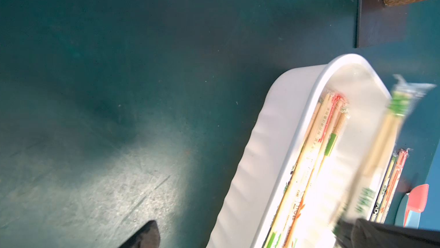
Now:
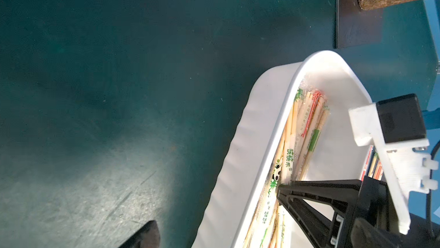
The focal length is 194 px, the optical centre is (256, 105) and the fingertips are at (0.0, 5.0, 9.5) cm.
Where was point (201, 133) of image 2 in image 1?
[216, 137]
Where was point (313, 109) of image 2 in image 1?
[332, 112]
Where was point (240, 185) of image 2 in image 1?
[255, 194]
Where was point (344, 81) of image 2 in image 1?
[366, 85]
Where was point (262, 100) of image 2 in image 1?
[279, 104]
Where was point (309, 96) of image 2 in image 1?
[328, 99]
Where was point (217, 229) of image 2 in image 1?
[229, 235]
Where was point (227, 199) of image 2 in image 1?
[240, 206]
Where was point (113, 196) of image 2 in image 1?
[128, 200]
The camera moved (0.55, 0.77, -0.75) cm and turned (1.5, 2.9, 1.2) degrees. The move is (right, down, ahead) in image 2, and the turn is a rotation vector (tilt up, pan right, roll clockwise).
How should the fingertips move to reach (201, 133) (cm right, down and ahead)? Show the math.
In image 1: (216, 137)
Lens distortion: small
Without the rotation = (216, 137) rotated by (-1.5, -2.9, -1.2) degrees = (206, 144)
Parallax in y = 144 - 133 = 11 px
Pixels from centre = 144 - 105 = 39 px
Depth = (focal length * move down - pixels from centre * move ahead) / parallax = (194 * 0.77 - 39 * (-0.75)) / 11 = (149.38 - (-29.25)) / 11 = 178.63 / 11 = 16.2 cm
Right of the camera = (x - centre x) * depth / focal length = (201 - 256) * 16.2 / 194 = -4.6 cm
Down from the camera = (y - centre y) * depth / focal length = (133 - 105) * 16.2 / 194 = 2.3 cm
From the fingertips = (right, down, depth) - fingertips = (-4.6, 2.3, 16.2) - (0.0, 5.0, 9.5) = (-4.6, -2.7, 6.7) cm
Is that point where the fingertips would close? no
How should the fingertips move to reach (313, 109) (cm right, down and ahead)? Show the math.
In image 1: (332, 112)
Lens distortion: small
Without the rotation = (332, 112) rotated by (-1.5, -2.9, -1.2) degrees = (321, 115)
Parallax in x = 321 - 313 = 8 px, too small to triangulate
Estimated depth ~ 23.4 cm
Right of the camera = (x - centre x) * depth / focal length = (313 - 256) * 23.4 / 194 = 6.9 cm
Down from the camera = (y - centre y) * depth / focal length = (109 - 105) * 23.4 / 194 = 0.5 cm
From the fingertips = (right, down, depth) - fingertips = (6.9, 0.5, 23.4) - (0.0, 5.0, 9.5) = (6.9, -4.5, 13.9) cm
Is that point where the fingertips would close? no
